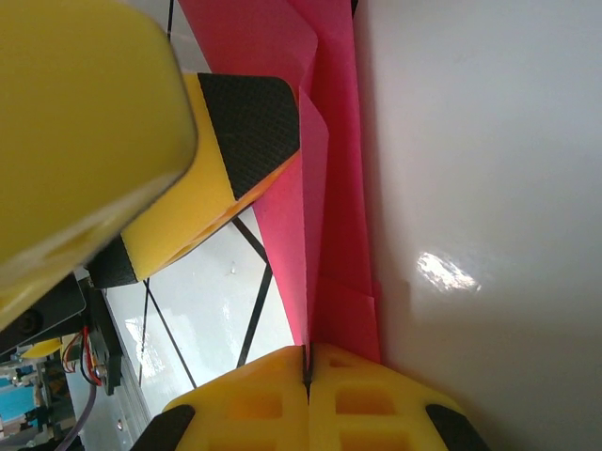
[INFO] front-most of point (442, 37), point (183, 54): Point (442, 37)
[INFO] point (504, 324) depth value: 0.060 m
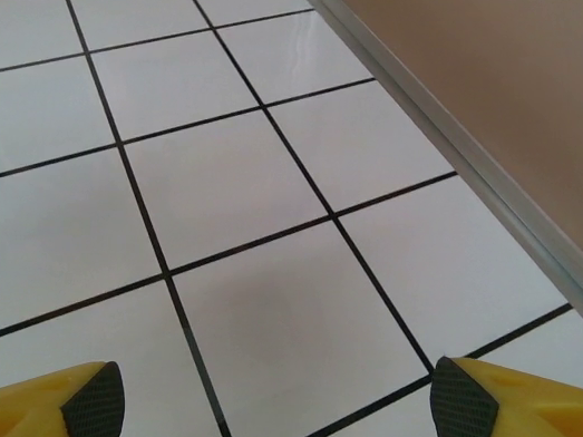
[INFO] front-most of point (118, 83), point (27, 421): Point (27, 421)
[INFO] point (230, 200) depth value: 0.260 m
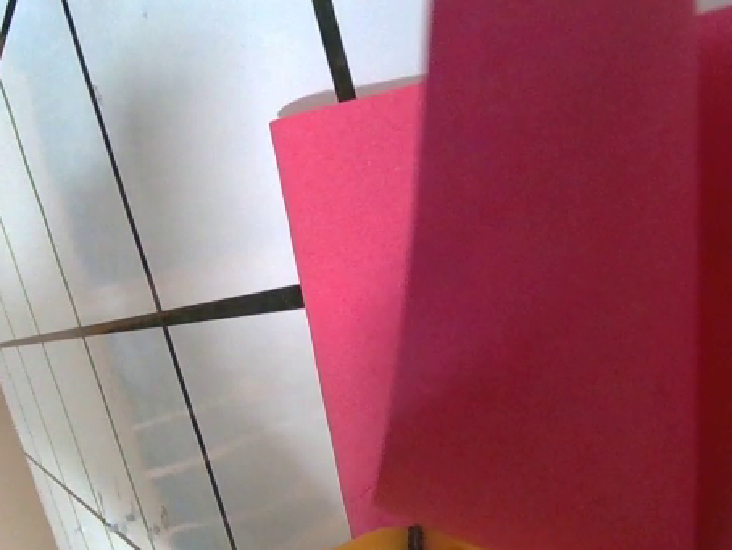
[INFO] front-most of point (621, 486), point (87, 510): Point (621, 486)
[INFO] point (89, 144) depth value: 0.177 m
